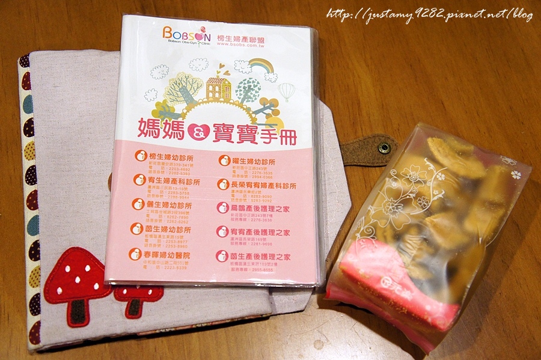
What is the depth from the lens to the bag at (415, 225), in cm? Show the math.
Opposite edges: (471, 144), (383, 319)
Real size parallel to the image plane ≈ 14.9 cm
Size in the image = sqrt((471 - 383)^2 + (319 - 144)^2) = 196 px
Focal length ≈ 740 px
Distance from the camera = focal length * real size / size in the image = 740 * 14.9 / 196 = 56.3 cm
